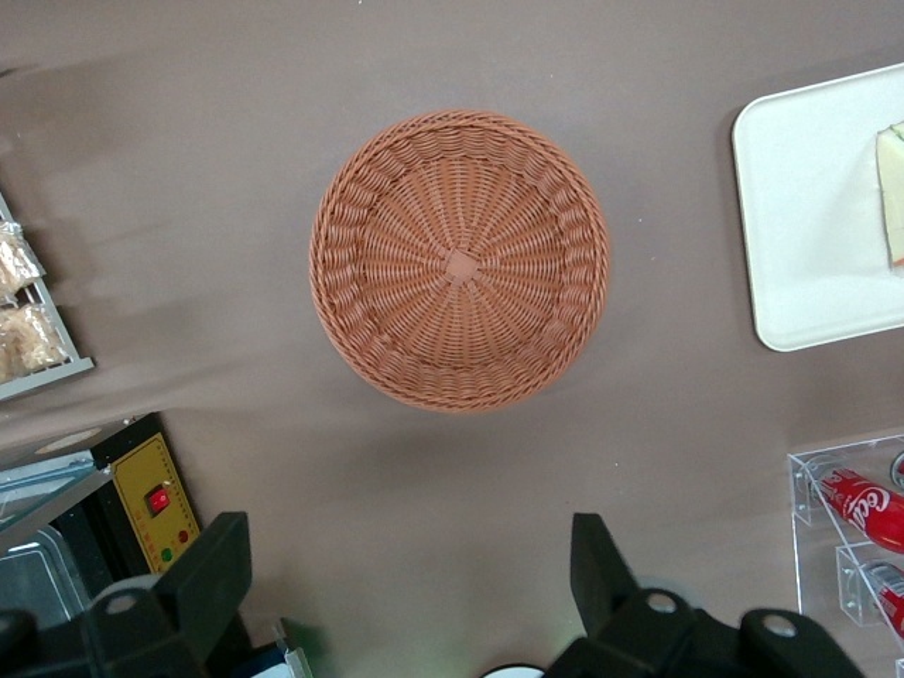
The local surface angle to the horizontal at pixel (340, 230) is 57°.
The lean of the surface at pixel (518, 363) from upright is 40°.
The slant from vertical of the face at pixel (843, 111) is 89°.
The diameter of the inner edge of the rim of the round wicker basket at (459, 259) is 27 cm.
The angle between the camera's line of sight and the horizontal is 79°.
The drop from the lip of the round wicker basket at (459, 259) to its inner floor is 4 cm.
